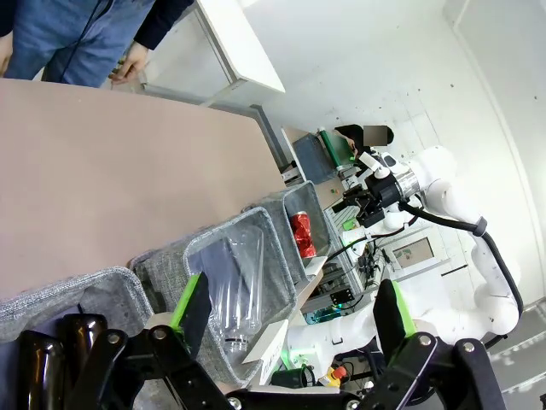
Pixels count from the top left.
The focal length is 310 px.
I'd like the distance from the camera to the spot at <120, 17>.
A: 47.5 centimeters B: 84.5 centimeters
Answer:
A: 47.5 centimeters
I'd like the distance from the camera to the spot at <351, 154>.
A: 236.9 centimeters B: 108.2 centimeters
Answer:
A: 236.9 centimeters
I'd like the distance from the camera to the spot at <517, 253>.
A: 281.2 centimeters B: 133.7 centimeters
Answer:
A: 281.2 centimeters
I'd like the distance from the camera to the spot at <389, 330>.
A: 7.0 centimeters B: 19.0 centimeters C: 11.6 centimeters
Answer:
C: 11.6 centimeters
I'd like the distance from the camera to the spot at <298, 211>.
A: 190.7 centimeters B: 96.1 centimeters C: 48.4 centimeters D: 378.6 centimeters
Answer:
B: 96.1 centimeters
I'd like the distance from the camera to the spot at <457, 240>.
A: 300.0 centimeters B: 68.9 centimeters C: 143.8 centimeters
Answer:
A: 300.0 centimeters
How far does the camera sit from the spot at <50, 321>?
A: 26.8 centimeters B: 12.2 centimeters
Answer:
A: 26.8 centimeters
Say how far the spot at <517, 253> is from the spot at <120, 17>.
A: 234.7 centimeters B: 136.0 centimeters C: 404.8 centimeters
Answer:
C: 404.8 centimeters
